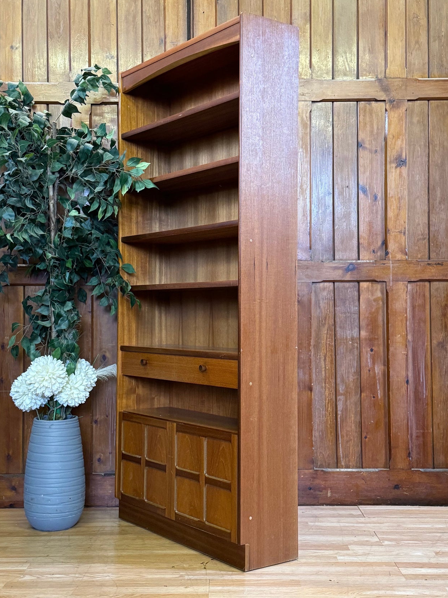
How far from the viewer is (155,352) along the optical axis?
10.4 ft

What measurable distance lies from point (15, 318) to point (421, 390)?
8.21ft

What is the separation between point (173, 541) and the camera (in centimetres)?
299

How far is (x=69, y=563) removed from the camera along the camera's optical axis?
2.69 metres

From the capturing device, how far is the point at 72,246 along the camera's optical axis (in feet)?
10.4

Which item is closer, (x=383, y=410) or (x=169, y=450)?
(x=169, y=450)

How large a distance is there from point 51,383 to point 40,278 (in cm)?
80

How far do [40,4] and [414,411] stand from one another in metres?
3.37

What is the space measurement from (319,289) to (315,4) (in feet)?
5.72

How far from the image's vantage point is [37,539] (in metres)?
3.00

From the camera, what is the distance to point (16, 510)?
3496 mm

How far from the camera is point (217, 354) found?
9.17 ft

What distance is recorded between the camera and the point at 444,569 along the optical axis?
264cm

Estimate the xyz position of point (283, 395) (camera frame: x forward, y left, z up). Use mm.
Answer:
(2762, -280, -451)

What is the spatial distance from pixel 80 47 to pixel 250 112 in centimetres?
153

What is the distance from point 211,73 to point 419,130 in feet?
4.37

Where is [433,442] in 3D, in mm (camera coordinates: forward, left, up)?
(3569, -1261, -865)

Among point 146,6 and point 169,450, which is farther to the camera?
point 146,6

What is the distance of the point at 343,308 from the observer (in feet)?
11.8

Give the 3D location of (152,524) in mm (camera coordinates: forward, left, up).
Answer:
(3110, 376, -1185)
